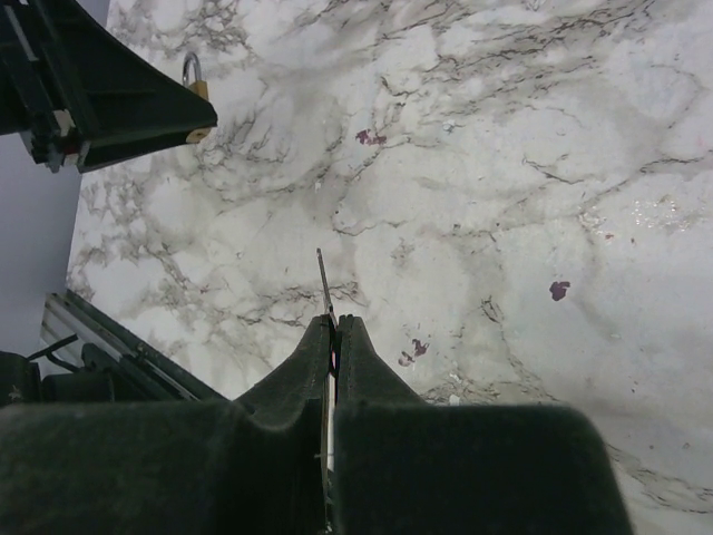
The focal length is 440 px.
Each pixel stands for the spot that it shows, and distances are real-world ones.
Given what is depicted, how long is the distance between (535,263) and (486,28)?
0.418ft

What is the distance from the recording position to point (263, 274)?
1.083 feet

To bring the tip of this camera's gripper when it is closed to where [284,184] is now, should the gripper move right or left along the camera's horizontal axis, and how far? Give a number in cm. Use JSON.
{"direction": "left", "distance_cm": 5.0}

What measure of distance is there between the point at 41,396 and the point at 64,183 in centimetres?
36.4

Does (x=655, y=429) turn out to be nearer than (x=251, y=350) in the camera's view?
Yes

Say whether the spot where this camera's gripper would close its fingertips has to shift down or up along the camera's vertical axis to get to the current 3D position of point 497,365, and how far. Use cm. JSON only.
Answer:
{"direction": "down", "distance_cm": 2.6}

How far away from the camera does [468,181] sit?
0.227 m

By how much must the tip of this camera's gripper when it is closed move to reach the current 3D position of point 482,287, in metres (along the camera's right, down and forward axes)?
(0.067, -0.011, 0.068)

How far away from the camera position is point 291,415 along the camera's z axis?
0.230 feet

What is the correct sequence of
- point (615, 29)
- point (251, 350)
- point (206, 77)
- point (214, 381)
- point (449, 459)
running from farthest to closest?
point (206, 77) → point (214, 381) → point (251, 350) → point (615, 29) → point (449, 459)

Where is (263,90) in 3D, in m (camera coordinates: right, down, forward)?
(-0.077, -0.144, 0.348)

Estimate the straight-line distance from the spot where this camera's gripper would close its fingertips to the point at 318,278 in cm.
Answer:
14.6

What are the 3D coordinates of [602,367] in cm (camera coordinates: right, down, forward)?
(10.1, 4.0, 18.1)

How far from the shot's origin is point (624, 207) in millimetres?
180

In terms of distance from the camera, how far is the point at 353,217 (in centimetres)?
27.6

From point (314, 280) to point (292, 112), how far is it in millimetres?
129

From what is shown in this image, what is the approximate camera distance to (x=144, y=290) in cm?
45.6

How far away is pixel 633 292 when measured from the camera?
176 mm

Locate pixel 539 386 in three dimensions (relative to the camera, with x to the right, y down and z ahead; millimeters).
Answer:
(81, 52, 197)

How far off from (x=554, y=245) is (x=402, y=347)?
0.317 feet

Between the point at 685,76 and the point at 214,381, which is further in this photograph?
the point at 214,381

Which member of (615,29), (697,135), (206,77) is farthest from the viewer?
(206,77)

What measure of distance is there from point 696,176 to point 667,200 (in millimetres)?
12

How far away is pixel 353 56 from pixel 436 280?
0.162 m

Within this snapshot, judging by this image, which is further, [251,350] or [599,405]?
[251,350]

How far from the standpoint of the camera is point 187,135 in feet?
0.987

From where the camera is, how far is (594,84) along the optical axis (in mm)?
191
